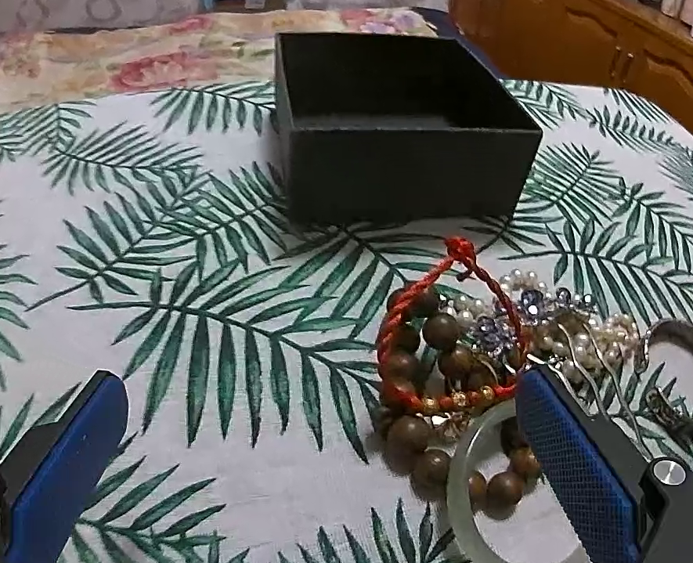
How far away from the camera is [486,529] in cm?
15.0

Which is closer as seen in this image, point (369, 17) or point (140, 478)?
point (140, 478)

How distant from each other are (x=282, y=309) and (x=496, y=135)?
0.13 metres

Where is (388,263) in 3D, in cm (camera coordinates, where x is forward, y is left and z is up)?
(23.2, -2.0, 0.9)

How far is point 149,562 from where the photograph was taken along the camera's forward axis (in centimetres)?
13.0

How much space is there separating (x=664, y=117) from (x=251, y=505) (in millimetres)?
505

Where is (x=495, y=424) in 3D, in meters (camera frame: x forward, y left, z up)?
(0.161, -0.053, -0.051)

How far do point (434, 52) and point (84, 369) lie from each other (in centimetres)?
28.9

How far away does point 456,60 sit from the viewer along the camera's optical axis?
0.30m

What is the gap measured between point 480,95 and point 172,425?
0.835 feet

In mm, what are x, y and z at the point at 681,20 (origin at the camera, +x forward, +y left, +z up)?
(1155, -1156, 838)

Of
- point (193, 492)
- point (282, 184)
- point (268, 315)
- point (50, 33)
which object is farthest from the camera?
point (50, 33)

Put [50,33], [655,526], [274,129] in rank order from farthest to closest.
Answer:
[50,33], [274,129], [655,526]

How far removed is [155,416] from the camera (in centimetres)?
16.7

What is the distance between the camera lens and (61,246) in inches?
8.52

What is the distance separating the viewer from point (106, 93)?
36.33 inches

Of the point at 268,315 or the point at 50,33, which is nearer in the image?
the point at 268,315

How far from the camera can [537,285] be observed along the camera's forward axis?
223 mm

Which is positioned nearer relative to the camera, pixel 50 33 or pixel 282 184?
pixel 282 184

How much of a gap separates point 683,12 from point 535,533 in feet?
5.70

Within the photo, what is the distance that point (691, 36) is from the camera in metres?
1.00

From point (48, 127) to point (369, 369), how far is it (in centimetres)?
28.5

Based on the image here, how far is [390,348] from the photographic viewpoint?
183 millimetres
